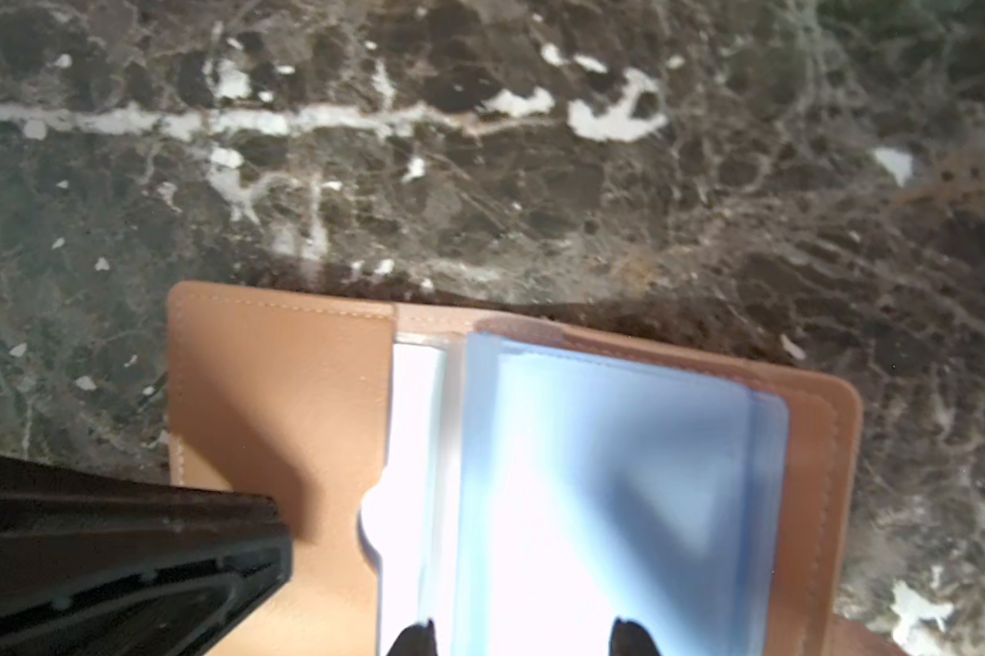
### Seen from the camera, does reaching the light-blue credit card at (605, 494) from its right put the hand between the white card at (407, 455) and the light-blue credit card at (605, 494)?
No

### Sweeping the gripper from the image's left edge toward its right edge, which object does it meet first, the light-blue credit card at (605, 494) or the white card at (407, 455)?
The white card

